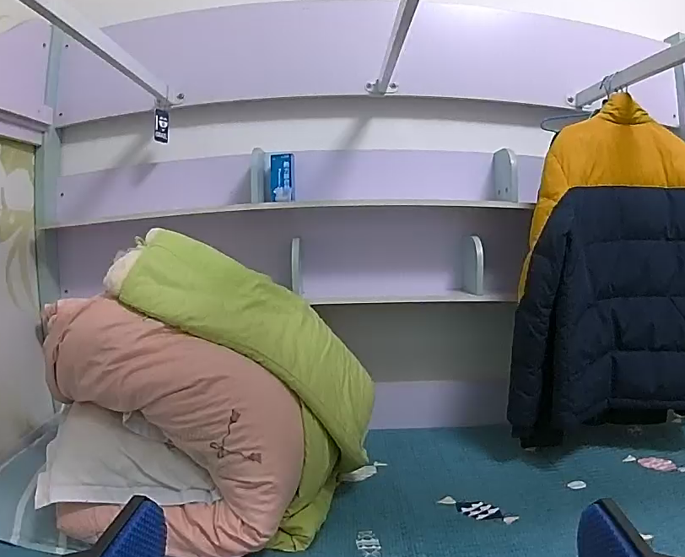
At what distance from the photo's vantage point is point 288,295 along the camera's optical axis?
1.064 meters

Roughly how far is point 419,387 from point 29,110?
1.260 meters

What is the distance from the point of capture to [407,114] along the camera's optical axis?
1.299m

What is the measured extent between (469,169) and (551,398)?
0.609 m

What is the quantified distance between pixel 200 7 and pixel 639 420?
1.556m

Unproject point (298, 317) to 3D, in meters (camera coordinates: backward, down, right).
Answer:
(-1.018, 0.076, -0.087)

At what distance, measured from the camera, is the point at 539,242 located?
985mm

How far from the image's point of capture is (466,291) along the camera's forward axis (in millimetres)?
1248

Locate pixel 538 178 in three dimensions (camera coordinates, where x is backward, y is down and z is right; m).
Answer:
(-1.195, -0.257, 0.474)

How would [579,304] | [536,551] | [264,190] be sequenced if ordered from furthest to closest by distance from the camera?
[264,190] > [579,304] > [536,551]

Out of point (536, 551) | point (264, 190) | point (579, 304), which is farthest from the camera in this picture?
point (264, 190)

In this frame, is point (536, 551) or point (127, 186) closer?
point (536, 551)

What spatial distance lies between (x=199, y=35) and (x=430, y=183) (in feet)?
2.366

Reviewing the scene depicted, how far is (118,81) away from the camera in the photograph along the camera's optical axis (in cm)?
123.1

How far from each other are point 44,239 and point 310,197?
2.376 feet

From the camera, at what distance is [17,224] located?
3.675 feet

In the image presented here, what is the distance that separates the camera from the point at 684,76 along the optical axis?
1210 mm

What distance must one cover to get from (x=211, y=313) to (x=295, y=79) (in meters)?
0.676

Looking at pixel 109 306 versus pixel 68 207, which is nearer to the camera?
pixel 109 306

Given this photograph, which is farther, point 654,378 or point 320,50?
point 320,50

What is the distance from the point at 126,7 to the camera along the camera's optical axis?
121.7 cm

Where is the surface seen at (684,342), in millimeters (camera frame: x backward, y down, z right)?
(-974, 118, 767)

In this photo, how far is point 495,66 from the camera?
4.084 feet
